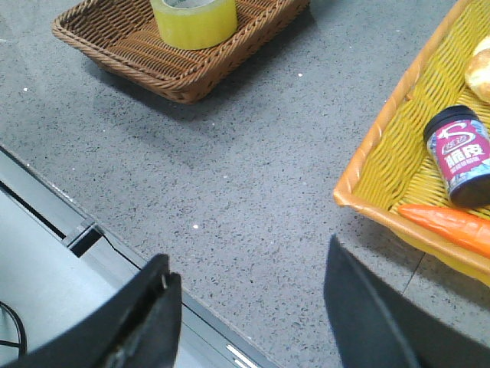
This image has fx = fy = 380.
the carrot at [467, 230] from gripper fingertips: 0.236 meters
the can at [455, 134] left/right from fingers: right 0.175 meters
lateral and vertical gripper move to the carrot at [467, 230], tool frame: right 0.164 meters, down 0.068 meters
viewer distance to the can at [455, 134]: 0.322 meters
